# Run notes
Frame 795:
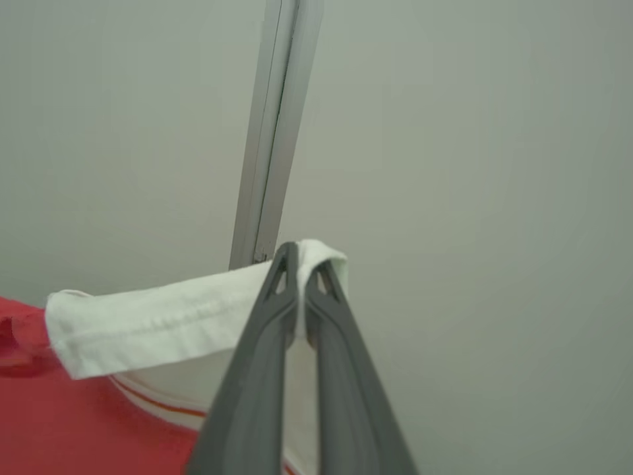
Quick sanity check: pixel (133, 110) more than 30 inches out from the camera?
No.
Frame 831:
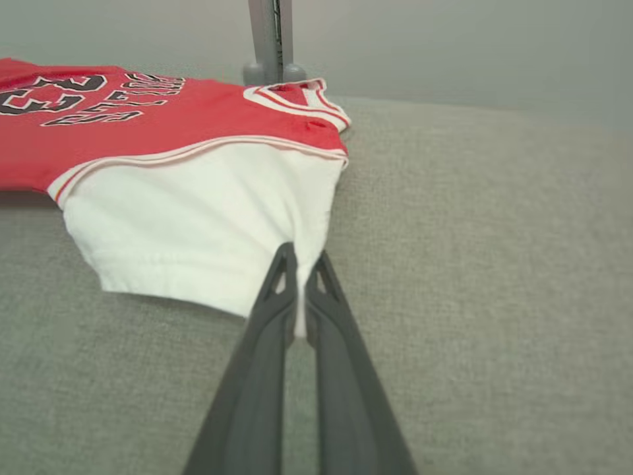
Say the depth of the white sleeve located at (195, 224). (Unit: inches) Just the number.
5.7
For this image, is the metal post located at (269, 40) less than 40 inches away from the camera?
Yes.
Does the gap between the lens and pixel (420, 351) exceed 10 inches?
No.
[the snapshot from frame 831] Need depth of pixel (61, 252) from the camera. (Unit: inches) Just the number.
6.5
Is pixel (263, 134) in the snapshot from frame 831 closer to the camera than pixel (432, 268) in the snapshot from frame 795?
Yes.
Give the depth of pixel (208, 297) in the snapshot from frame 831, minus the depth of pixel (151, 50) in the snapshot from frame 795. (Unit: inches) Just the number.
-11.1
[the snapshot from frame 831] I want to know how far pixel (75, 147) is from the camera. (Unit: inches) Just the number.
7.3
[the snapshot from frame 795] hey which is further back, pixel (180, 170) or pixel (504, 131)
pixel (180, 170)
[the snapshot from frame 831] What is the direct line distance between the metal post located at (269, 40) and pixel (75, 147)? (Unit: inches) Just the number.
16.4
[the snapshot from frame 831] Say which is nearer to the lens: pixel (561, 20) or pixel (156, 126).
pixel (156, 126)
